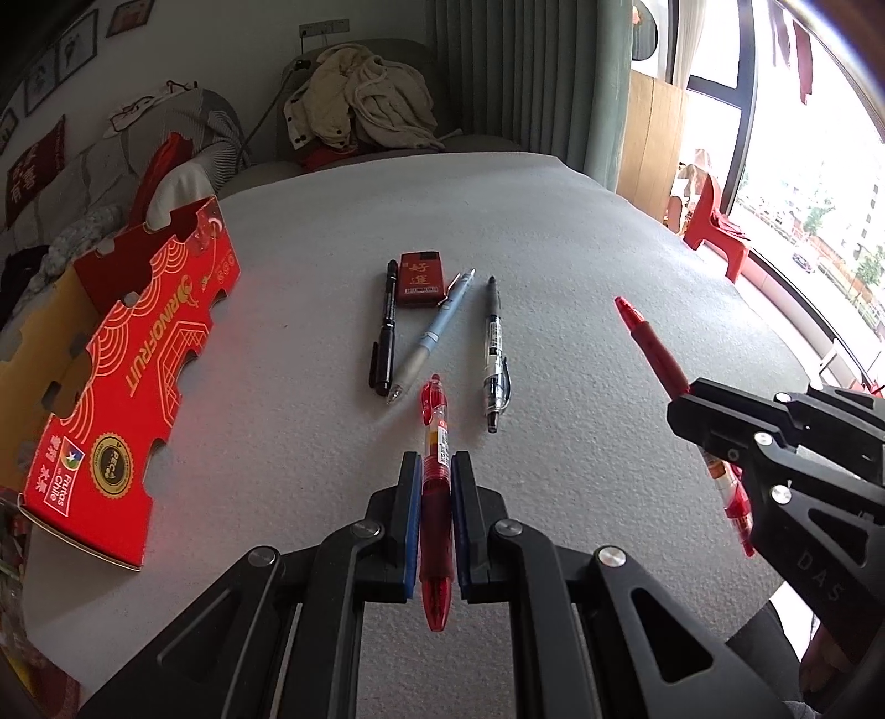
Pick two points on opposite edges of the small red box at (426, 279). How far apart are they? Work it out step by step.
Physical size ~ 3.5 cm
Edges: (397, 279), (443, 279)
Apparent size = 443 - 397 = 46 px
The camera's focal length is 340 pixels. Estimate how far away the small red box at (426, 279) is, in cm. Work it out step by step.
Distance = focal length * physical size / apparent size = 340 * 3.5 / 46 = 25.9 cm
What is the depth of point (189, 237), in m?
0.19
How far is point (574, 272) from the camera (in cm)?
27.4
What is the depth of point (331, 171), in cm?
51.9
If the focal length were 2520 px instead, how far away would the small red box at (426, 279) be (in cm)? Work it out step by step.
Distance = focal length * physical size / apparent size = 2520 * 3.5 / 46 = 191.7 cm
